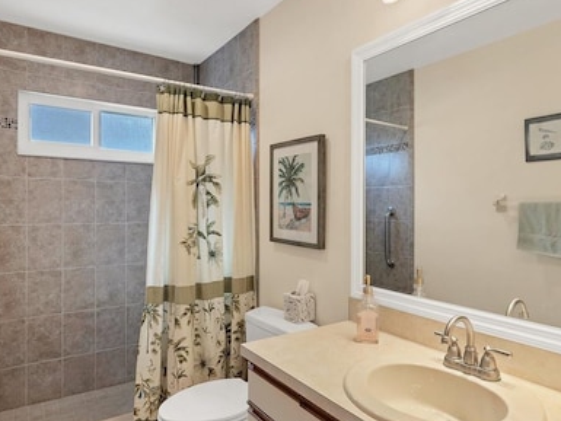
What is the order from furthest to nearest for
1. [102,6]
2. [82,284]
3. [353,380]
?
[82,284] > [102,6] > [353,380]

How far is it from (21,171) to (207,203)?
1296 mm

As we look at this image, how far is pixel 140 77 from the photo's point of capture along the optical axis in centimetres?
209

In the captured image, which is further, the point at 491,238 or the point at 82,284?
the point at 82,284

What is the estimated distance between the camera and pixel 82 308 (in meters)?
2.67

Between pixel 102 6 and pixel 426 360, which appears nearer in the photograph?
pixel 426 360

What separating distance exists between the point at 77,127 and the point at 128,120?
1.17ft

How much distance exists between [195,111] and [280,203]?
74 cm

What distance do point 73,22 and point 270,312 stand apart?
2.19 meters

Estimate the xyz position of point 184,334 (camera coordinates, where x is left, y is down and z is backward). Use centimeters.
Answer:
(55, 70, -217)

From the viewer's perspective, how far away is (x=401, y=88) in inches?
59.3

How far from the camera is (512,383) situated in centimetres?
107

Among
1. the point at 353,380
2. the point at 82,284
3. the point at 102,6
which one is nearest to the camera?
the point at 353,380

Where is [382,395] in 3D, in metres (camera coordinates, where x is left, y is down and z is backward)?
(-0.31, 0.56, -1.15)

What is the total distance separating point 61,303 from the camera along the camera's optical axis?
2.61 m

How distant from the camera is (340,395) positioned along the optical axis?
1.01 m

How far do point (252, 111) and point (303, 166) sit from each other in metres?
0.68

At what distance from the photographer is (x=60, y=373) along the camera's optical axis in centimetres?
261

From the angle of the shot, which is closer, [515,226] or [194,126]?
[515,226]

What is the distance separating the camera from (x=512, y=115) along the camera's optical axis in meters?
1.18

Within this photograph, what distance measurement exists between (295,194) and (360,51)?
769 millimetres

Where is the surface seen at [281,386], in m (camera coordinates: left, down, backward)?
(0.00, 0.55, -1.19)

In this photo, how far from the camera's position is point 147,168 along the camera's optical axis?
9.49 feet
